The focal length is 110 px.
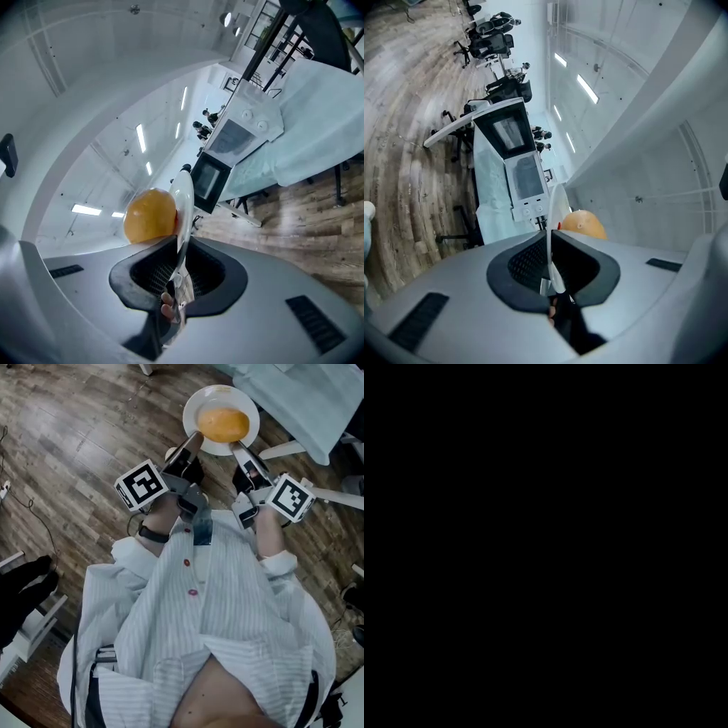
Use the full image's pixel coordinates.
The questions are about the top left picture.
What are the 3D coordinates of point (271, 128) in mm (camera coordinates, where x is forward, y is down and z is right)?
(321, -209, 348)

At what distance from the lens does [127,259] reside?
59 millimetres

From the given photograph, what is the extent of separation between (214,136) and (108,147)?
11.379 ft

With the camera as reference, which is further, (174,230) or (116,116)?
(116,116)

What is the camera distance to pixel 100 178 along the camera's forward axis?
304.6cm

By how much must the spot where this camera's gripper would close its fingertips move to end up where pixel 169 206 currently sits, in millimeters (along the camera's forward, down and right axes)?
(13, -27, -9)

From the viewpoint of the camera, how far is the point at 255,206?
1253 millimetres

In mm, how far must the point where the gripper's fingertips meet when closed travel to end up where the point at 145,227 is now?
35

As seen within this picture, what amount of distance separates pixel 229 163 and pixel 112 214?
5.327 metres

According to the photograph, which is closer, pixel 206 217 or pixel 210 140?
pixel 210 140

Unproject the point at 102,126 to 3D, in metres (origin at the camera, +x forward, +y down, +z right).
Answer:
(0.999, -0.651, -0.932)

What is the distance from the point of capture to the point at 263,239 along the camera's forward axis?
0.859 metres

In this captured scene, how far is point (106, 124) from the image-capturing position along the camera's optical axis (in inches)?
40.79

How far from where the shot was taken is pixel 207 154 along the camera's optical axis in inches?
27.60

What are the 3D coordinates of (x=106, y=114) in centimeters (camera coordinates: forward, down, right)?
(96.7, -77.4, -87.3)

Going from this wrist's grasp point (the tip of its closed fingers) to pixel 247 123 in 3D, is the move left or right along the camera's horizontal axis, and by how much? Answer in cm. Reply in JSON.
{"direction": "right", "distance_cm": 27.8}

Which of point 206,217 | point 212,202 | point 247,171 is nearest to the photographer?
point 247,171

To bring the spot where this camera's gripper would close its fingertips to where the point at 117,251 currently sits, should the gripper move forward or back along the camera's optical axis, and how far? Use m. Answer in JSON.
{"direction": "back", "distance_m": 0.040}

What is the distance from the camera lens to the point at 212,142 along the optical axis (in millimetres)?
606

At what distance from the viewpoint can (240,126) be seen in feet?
1.379

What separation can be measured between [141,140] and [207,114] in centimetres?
237.7

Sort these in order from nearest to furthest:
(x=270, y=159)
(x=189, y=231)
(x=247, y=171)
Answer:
(x=189, y=231) < (x=270, y=159) < (x=247, y=171)

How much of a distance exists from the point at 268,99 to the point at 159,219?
1.655 feet

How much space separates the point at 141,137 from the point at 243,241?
11.915 ft

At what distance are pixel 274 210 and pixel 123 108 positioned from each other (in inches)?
85.37

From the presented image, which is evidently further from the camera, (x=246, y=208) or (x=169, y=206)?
(x=246, y=208)

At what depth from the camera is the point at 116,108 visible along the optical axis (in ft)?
3.443
